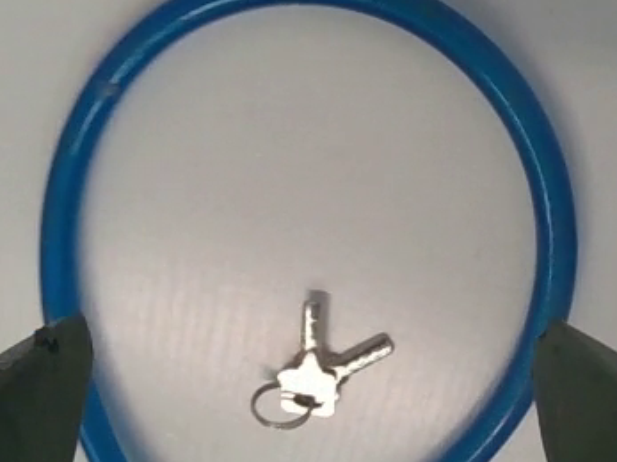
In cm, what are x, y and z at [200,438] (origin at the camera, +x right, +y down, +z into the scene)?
(-4.0, 7.7, 28.3)

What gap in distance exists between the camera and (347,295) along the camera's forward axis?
0.256 metres

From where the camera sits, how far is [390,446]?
267mm

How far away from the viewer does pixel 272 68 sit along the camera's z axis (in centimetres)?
24.3

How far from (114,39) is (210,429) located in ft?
0.462

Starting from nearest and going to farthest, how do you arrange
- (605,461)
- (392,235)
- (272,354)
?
(605,461) → (392,235) → (272,354)

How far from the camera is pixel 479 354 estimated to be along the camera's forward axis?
25.1 centimetres

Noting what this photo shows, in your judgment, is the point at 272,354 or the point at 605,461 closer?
the point at 605,461

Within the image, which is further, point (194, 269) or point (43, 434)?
point (194, 269)

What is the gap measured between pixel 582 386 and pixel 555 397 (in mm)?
14

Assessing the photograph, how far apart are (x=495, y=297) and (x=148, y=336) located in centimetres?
12.3

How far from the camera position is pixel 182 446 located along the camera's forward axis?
0.286 meters

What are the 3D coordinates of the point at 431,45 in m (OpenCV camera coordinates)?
(0.036, -0.055, 0.226)

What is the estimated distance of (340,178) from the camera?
247 mm

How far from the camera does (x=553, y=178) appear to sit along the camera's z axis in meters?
0.226

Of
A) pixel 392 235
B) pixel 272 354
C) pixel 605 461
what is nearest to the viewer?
pixel 605 461

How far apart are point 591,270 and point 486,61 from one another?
0.073 m

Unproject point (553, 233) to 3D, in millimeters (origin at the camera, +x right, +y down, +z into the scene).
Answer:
(74, 1, 230)

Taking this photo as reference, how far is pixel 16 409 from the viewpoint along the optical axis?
111 mm

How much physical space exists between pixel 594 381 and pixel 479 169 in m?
0.130

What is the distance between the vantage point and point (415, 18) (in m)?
0.223

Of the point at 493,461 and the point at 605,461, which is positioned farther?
the point at 493,461
